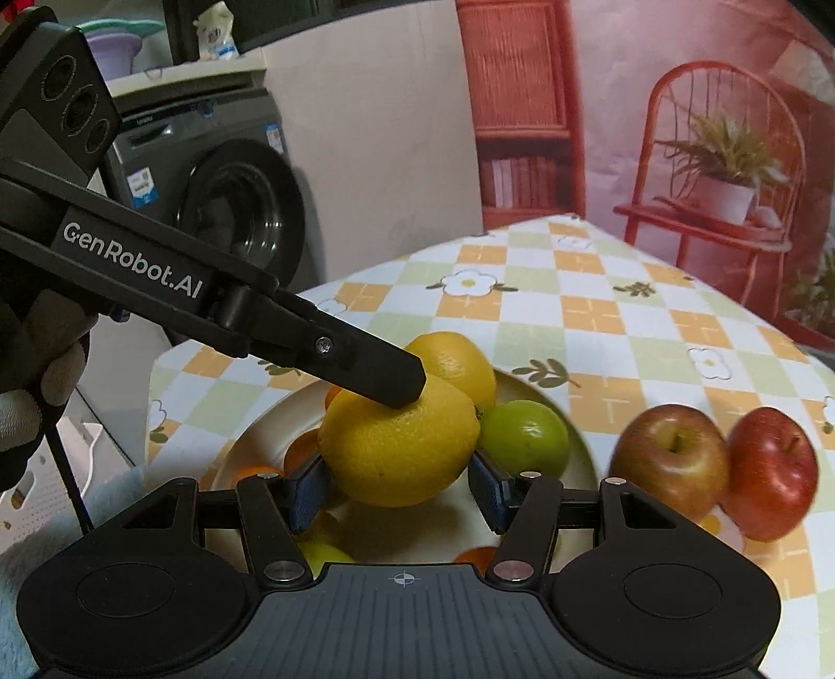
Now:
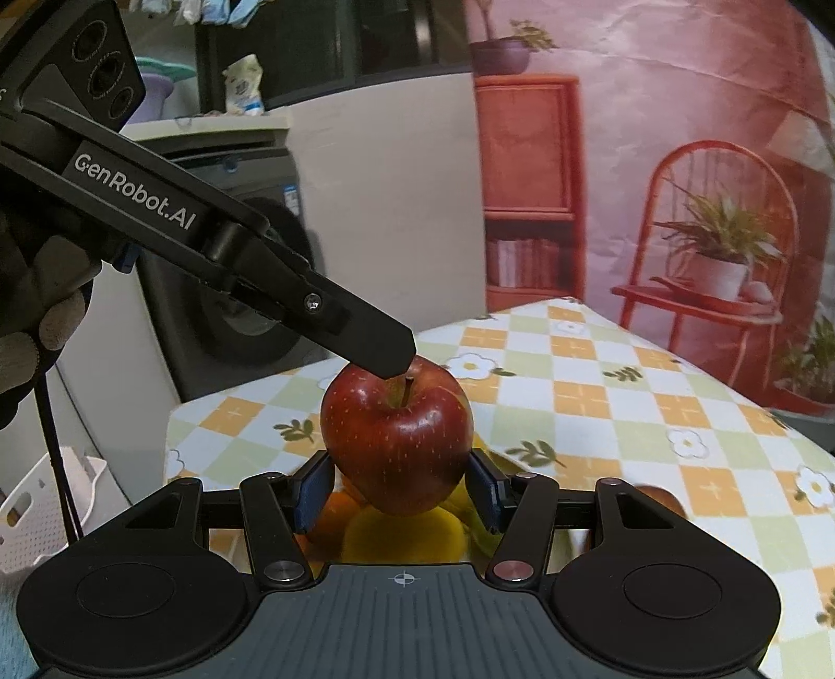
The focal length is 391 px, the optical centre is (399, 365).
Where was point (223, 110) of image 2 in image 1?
[196, 58]
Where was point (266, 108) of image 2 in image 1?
[241, 51]
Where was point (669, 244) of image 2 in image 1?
[672, 163]
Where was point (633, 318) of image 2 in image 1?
[638, 237]
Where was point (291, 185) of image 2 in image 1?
[273, 123]
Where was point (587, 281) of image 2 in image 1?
[587, 200]
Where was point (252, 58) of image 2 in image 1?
[221, 5]
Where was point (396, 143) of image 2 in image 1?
[379, 72]
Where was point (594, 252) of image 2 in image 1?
[593, 170]
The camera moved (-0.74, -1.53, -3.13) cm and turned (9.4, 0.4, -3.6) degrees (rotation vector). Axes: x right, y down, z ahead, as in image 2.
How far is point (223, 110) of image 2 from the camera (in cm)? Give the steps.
Match in image 1: (196, 58)
Lens distortion: too large to triangulate
Estimated depth ~ 121.6 cm
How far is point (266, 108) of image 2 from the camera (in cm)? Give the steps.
Match in image 1: (241, 51)
Lens distortion: too large to triangulate
Estimated depth ~ 110.2 cm
